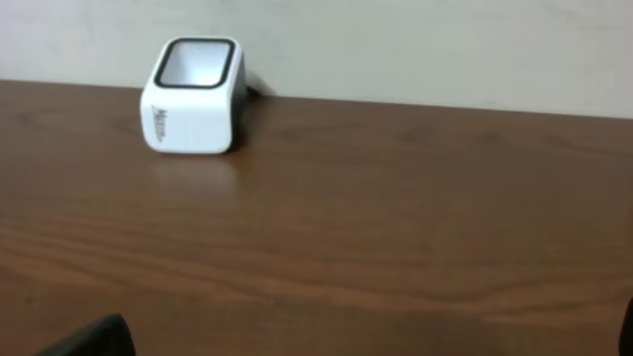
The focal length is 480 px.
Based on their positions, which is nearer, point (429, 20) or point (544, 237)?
point (544, 237)

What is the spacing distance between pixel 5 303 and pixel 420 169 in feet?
1.144

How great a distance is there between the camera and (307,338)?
30.5 centimetres

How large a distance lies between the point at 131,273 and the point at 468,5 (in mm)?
440

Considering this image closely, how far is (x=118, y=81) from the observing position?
66.5 cm

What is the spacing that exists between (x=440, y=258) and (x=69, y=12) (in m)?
0.549

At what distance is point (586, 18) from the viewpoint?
0.518 meters

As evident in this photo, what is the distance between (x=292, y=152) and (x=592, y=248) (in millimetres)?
295

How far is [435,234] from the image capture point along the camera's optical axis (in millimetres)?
386

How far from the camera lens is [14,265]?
373 mm

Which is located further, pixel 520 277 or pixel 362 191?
pixel 362 191

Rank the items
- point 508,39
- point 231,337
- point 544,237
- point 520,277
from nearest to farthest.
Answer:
point 231,337
point 520,277
point 544,237
point 508,39

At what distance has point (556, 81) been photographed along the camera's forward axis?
0.560m

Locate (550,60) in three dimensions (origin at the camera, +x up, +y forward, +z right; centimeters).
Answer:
(14.1, 54.9, 27.9)

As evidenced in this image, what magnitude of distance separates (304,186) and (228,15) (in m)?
0.263

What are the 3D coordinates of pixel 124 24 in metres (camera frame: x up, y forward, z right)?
(0.190, 0.622, -0.236)

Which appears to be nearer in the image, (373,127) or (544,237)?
(544,237)

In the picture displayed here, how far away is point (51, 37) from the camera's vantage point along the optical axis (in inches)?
25.57

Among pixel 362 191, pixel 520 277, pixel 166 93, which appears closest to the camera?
pixel 520 277

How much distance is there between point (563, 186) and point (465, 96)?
193mm

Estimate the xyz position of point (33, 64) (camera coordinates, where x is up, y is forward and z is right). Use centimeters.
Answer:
(15.0, 67.5, -37.2)

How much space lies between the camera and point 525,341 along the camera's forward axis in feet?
0.960

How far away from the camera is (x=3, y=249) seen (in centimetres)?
38.8
